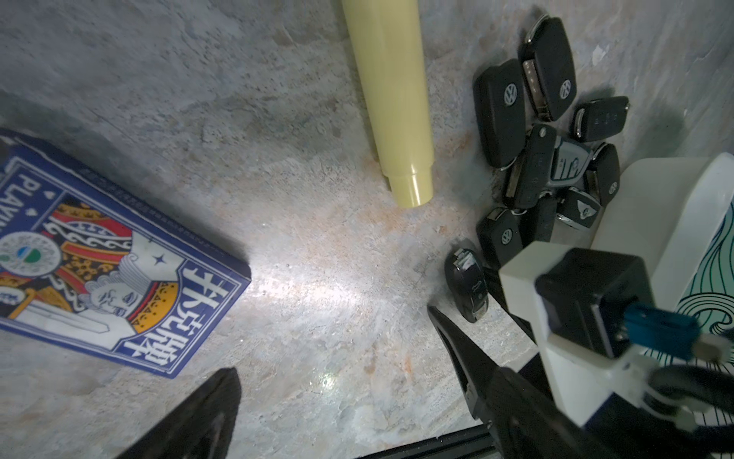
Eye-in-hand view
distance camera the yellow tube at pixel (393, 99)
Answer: ~12.2 cm
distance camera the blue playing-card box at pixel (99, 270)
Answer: ~9.8 cm
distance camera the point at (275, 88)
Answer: ~12.3 cm
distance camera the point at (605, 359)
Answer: ~11.5 cm
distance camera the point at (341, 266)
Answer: ~17.0 cm
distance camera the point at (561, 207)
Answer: ~25.2 cm
